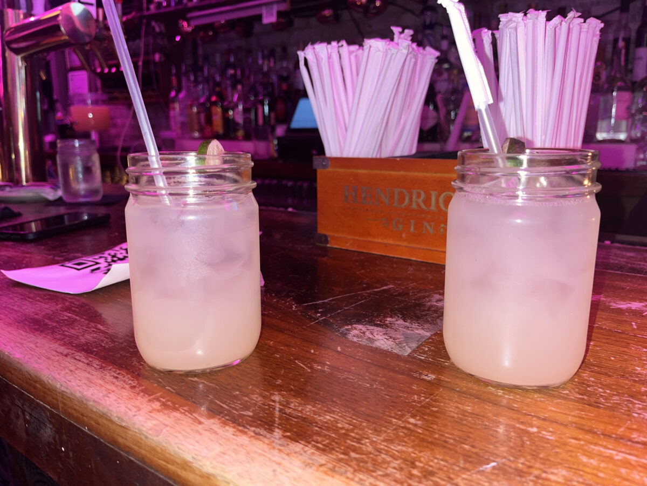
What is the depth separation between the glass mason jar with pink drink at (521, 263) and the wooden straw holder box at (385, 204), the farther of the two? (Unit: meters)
0.232

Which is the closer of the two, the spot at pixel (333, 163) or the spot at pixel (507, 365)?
spot at pixel (507, 365)

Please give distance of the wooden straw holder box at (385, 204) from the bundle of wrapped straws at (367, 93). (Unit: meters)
0.097

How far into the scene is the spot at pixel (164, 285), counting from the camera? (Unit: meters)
0.391

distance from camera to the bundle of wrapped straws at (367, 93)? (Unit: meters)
0.602

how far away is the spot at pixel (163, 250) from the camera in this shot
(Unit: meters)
0.391

